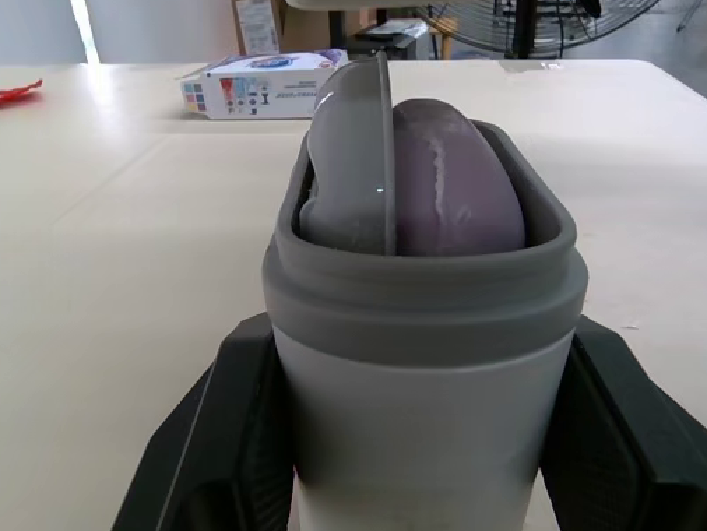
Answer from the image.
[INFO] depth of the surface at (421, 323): 6.1 centimeters
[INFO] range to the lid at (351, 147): 7.3 centimeters
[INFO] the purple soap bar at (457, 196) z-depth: 7.0 centimeters
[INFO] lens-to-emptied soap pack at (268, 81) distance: 43.3 centimeters
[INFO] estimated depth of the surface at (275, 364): 7.5 centimeters
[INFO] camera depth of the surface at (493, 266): 6.0 centimeters
